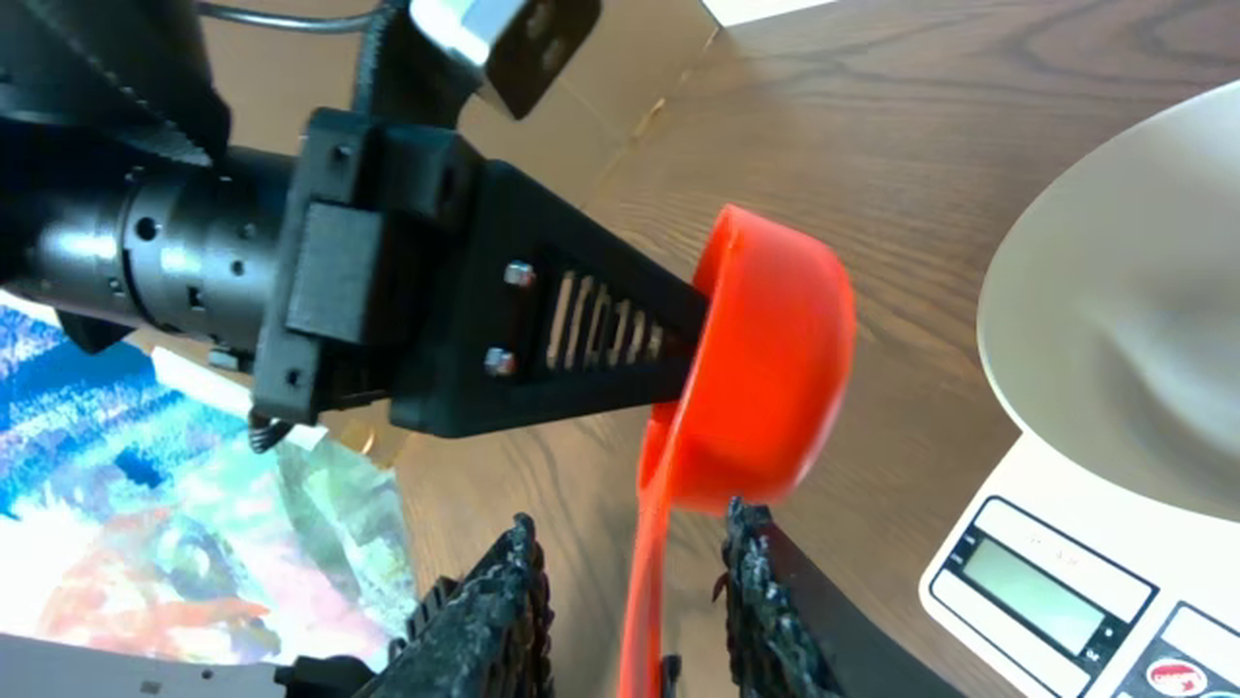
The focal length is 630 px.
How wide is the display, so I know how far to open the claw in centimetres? approximately 2cm
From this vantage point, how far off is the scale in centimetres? approximately 24cm
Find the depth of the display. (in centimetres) approximately 25cm
